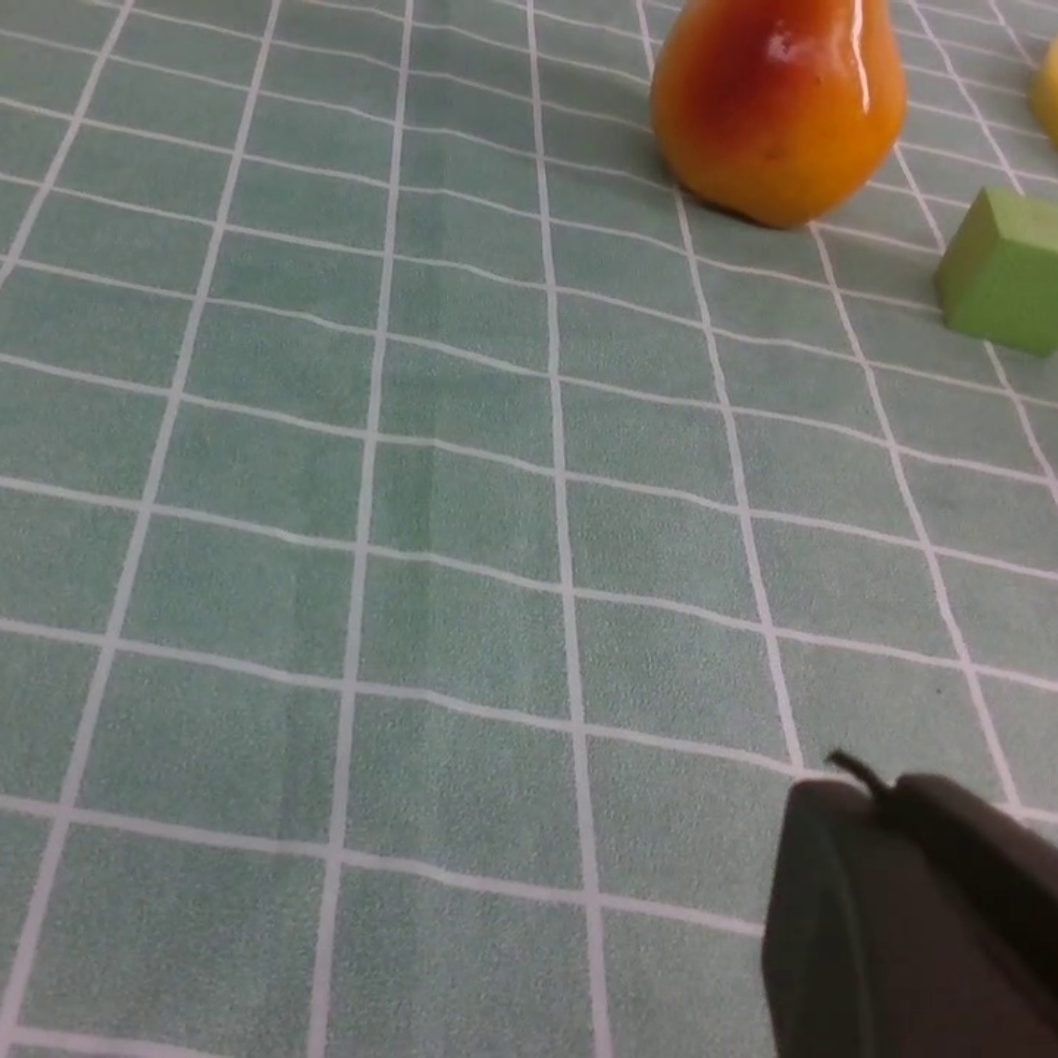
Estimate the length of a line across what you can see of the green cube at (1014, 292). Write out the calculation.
Physical size ≈ 4.7 cm
Endpoints: (996, 344), (1048, 199)
Apparent size = √((1048 − 996)² + (344 − 199)²) = 154 px
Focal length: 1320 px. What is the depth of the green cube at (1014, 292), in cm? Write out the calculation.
Depth = focal length × physical size / apparent size = 1320 × 4.7 / 154 = 40.3 cm
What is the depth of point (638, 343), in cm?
37.5
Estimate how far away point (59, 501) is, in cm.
28.3
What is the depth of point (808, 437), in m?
0.360
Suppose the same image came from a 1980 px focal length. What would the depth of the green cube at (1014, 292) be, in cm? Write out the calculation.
Depth = focal length × physical size / apparent size = 1980 × 4.7 / 154 = 60.4 cm
